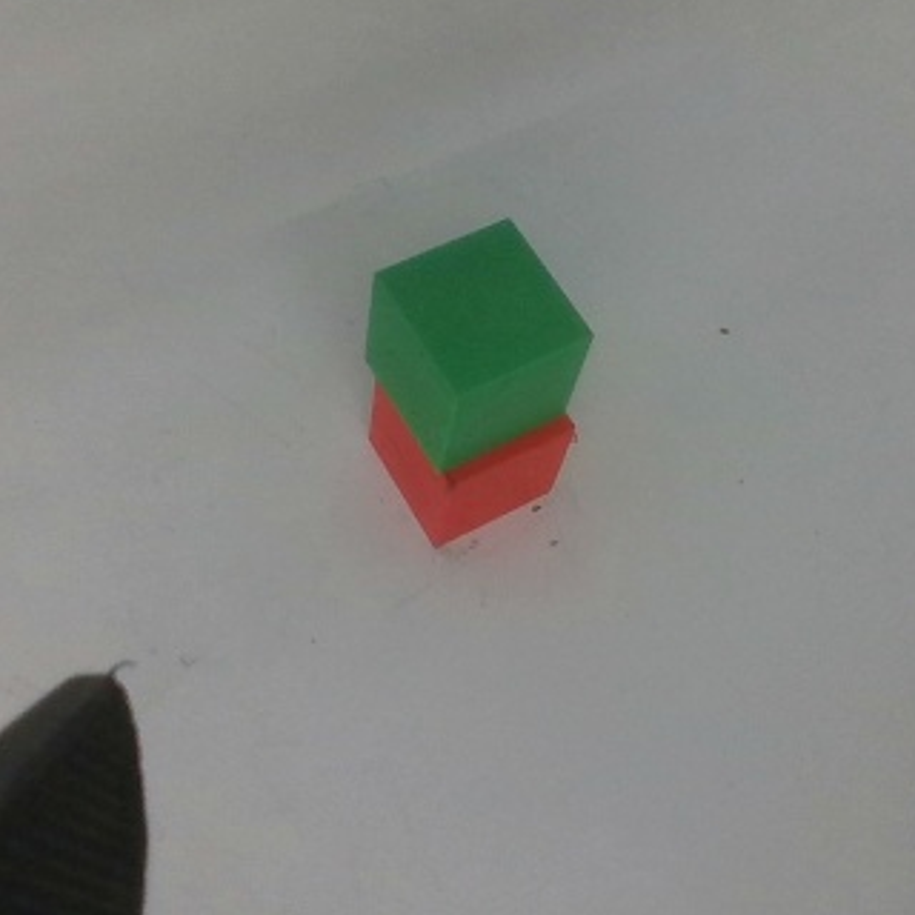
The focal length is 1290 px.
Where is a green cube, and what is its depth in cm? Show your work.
Location: (476, 341)
Endpoints: (430, 249), (522, 433)
Size in pixels = √((522 - 430)² + (433 - 249)²) = 206 px
True size ≈ 6.5 cm
Distance = focal length · true size / size in pixels = 1290 · 6.5 / 206 = 40.7 cm
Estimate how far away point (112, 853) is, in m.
0.109
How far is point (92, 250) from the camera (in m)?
0.500
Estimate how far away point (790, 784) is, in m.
0.429
